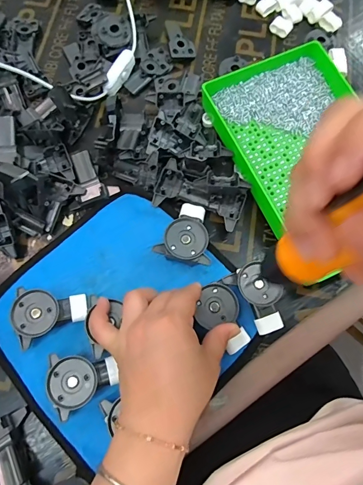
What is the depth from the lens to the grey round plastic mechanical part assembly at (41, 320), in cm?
33.9
